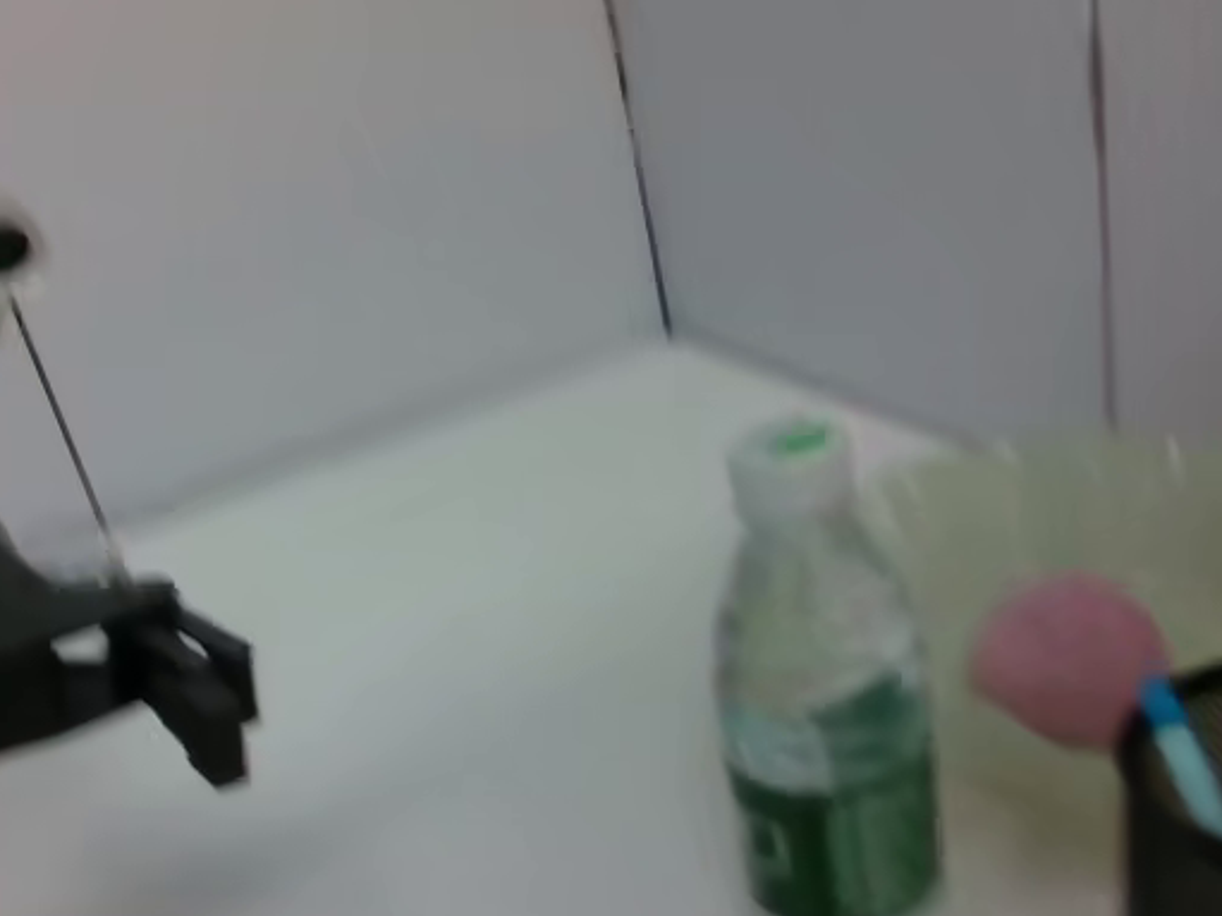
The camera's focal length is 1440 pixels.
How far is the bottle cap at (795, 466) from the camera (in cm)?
35.4
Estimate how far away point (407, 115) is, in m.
0.88
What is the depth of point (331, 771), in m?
0.61
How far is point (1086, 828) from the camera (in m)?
0.49
